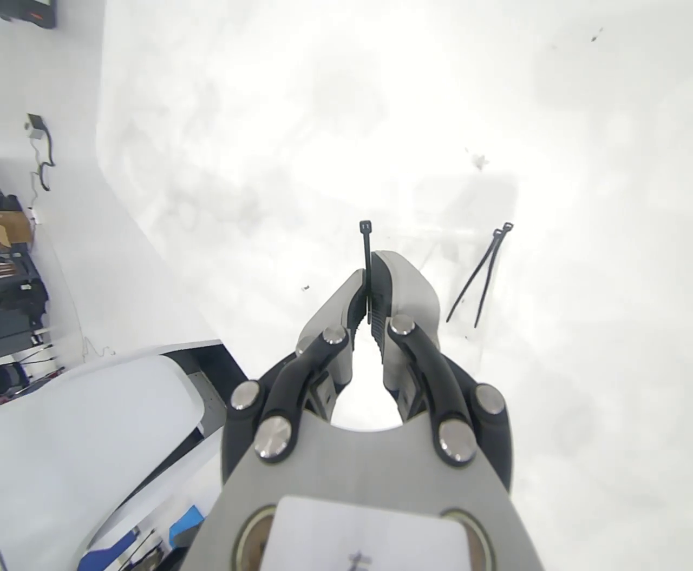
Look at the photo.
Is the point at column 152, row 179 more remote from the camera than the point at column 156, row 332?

no

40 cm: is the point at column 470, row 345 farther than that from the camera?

no

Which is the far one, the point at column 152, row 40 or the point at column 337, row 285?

the point at column 152, row 40

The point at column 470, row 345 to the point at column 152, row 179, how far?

48.2 cm

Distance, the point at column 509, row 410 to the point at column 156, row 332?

280.3 cm

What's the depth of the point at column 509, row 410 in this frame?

20.1 cm

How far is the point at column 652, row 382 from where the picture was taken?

15.6 cm

